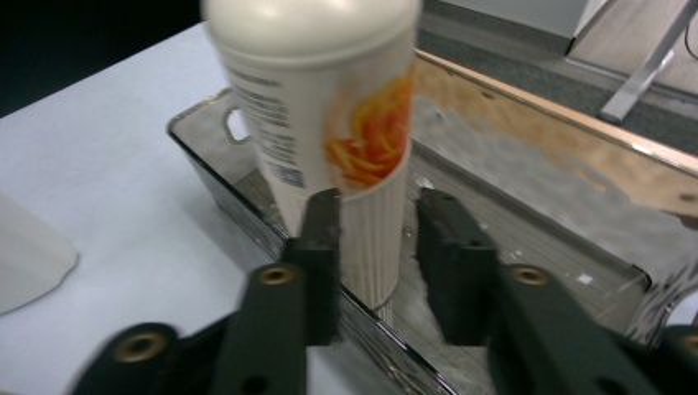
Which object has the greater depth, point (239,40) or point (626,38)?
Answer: point (626,38)
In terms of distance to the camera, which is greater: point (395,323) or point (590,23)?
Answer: point (590,23)
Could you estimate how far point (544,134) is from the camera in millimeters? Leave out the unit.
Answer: 205
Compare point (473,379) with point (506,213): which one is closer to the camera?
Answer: point (473,379)
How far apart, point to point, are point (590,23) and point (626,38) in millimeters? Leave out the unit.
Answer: 155
